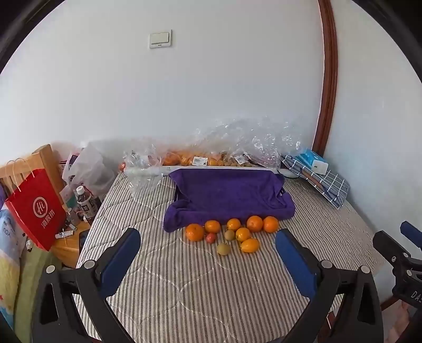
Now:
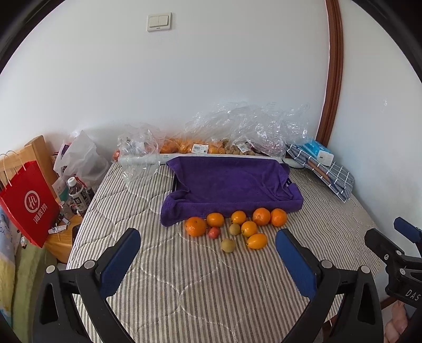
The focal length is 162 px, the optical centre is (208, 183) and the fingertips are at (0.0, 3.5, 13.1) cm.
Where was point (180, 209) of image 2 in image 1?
[181, 217]
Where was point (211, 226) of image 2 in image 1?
[209, 232]
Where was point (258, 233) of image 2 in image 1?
[251, 239]
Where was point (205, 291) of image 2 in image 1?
[202, 289]
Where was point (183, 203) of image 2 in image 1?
[184, 211]
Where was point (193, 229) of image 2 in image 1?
[192, 234]
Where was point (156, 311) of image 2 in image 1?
[158, 306]
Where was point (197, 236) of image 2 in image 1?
[196, 240]
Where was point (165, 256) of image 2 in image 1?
[167, 258]
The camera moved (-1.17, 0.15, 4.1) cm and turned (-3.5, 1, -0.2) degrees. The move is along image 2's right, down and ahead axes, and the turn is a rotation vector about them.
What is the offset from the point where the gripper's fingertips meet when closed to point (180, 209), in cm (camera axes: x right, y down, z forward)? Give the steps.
Match in image 1: (181, 217)
Lens distortion: small
Without the rotation = (181, 217) rotated by (3.5, -1, 0.2) degrees = (178, 207)
Shift in x = 178 - 180 = -2 px, too small to triangulate
Depth ≈ 33.7 cm
Right of the camera = (x - centre x) * depth / focal length = (180 - 208) * 33.7 / 162 = -5.8 cm
Down from the camera = (y - centre y) * depth / focal length = (209 - 183) * 33.7 / 162 = 5.4 cm
Offset = (right, down, depth) - fingertips = (-5.8, 5.4, 33.7) - (0.0, 3.5, 13.1) = (-5.8, 1.9, 20.6) cm
Between the fingers? no
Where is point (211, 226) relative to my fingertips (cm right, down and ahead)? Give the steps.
Match in image 1: (209, 232)
Lens distortion: small
Without the rotation = (209, 232) rotated by (3.5, -1, 0.2) degrees = (206, 221)
Shift in x = 206 - 211 = -5 px, too small to triangulate
Depth ≈ 32.5 cm
Right of the camera ≈ 0.7 cm
Down from the camera ≈ 8.9 cm
Offset = (right, down, depth) - fingertips = (0.7, 8.9, 32.5) - (0.0, 3.5, 13.1) = (0.7, 5.4, 19.4) cm
Between the fingers? no
